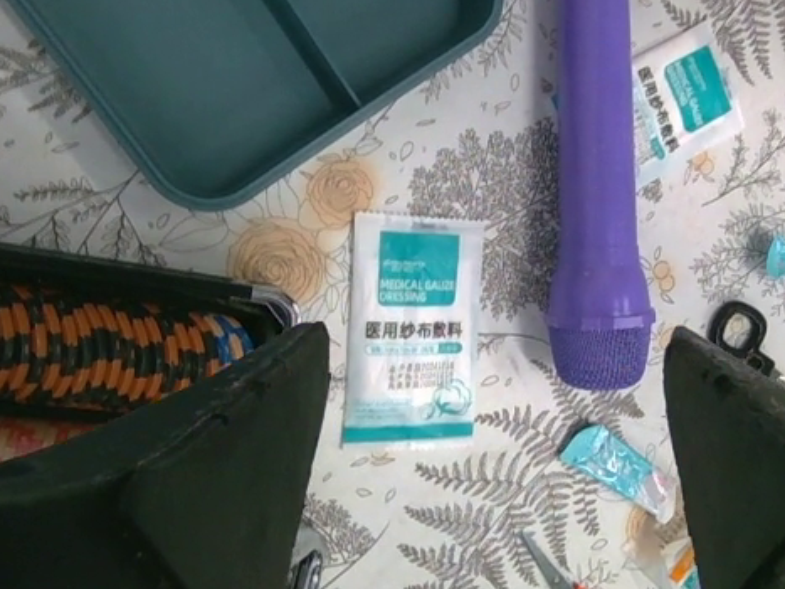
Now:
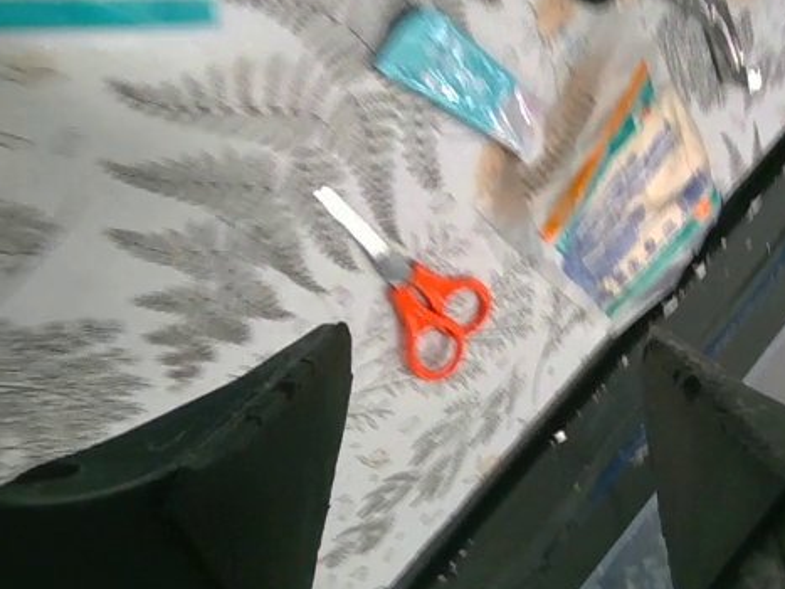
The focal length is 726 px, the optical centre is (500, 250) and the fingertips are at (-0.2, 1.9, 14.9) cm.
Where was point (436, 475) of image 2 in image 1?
out of view
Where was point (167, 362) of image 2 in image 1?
out of view
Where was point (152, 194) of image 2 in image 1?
[425, 526]
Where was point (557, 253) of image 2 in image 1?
out of view
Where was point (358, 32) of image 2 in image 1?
[552, 439]
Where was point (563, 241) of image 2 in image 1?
[687, 584]
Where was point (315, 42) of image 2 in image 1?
[526, 445]
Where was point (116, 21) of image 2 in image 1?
[426, 436]
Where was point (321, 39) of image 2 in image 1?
[530, 443]
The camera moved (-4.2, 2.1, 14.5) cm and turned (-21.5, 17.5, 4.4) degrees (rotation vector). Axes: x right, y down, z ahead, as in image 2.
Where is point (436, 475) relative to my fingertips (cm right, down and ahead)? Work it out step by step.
Match in image 1: out of view, so can't triangulate
Depth by eye ≈ 30.2 cm
Right of the camera = (x - centre x) × depth / focal length = (436 - 500) × 30.2 / 726 = -2.7 cm
Down from the camera = (y - centre y) × depth / focal length = (475 - 250) × 30.2 / 726 = 9.4 cm
From the fingertips = (right, down, depth) - fingertips = (-2.7, 9.4, 30.2) - (-0.2, 1.9, 14.9) = (-2.5, 7.5, 15.3) cm
Between the fingers? no
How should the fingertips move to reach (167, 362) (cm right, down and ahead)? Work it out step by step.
Match in image 1: out of view, so can't triangulate
Depth by eye ≈ 20.6 cm
Right of the camera ≈ -9.6 cm
Down from the camera ≈ 3.2 cm
From the fingertips = (right, down, depth) - fingertips = (-9.6, 3.2, 20.6) - (-0.2, 1.9, 14.9) = (-9.4, 1.3, 5.7) cm
Between the fingers? no
